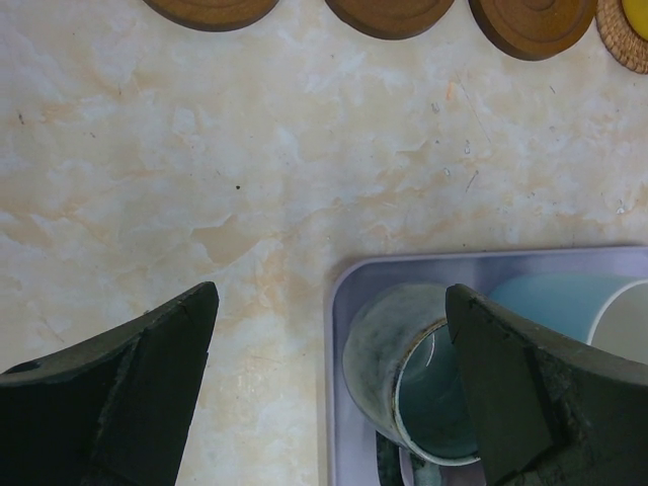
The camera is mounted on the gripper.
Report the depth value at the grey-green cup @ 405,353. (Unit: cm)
Roughly 19.2 centimeters.
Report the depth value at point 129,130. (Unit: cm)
Roughly 24.0 centimeters.
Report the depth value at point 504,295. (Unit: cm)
Roughly 28.0 centimeters.
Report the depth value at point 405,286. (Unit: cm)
Roughly 24.2 centimeters.
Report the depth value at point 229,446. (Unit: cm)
Roughly 26.2 centimeters.
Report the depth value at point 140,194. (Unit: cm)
Roughly 24.3 centimeters.
